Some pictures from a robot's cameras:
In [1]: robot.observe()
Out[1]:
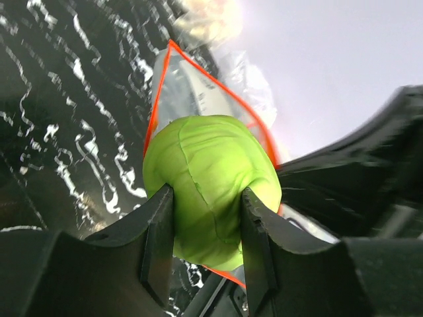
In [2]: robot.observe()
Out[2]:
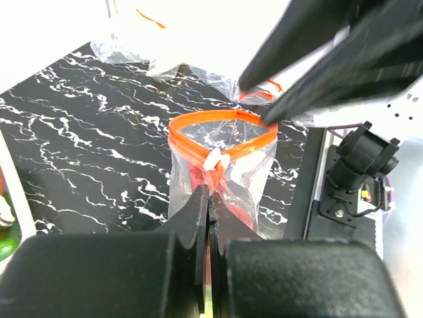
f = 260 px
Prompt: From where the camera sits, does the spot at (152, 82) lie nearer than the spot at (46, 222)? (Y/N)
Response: N

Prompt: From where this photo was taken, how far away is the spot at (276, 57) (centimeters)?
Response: about 14.0 centimeters

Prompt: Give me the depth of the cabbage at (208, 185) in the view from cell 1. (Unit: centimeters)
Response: about 13.1 centimeters

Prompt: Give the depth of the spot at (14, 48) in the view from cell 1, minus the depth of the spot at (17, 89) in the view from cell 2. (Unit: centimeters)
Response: -33.4 centimeters

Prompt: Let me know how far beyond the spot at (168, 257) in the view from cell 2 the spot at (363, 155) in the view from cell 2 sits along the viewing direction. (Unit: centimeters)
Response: about 38.7 centimeters

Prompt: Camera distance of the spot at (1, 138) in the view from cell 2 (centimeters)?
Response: about 39.1 centimeters

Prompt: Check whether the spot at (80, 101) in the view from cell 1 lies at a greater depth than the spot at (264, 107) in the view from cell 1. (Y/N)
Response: N

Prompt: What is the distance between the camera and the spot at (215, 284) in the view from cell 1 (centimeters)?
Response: about 41.7 centimeters

